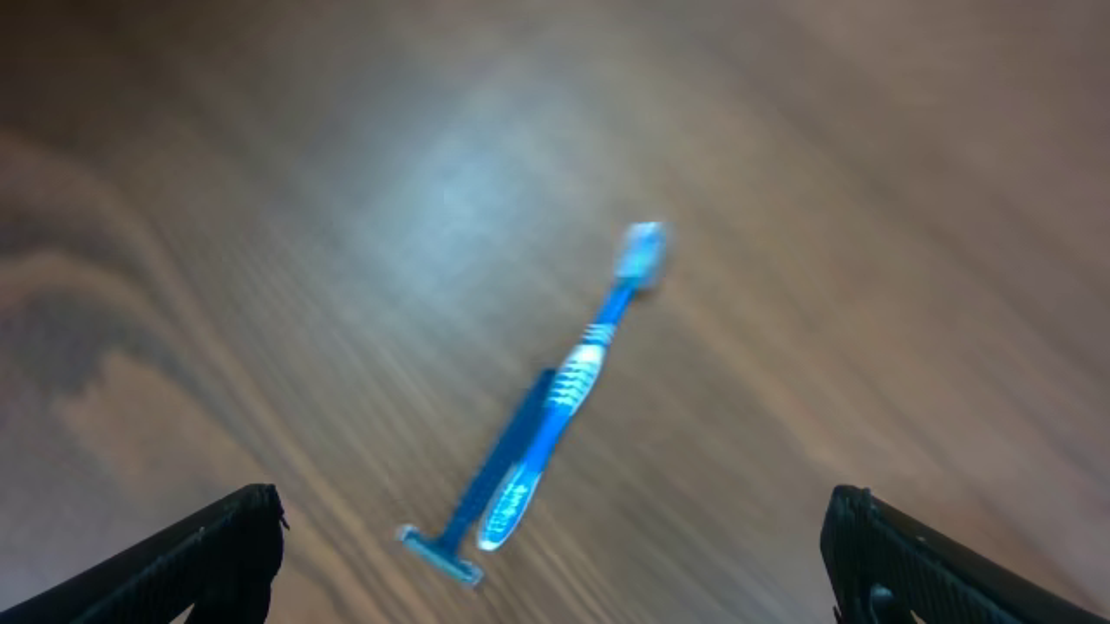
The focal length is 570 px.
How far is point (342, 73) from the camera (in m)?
0.316
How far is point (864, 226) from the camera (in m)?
0.314
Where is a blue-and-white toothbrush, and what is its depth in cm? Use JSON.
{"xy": [646, 240], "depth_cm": 30.8}
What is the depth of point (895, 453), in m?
0.300
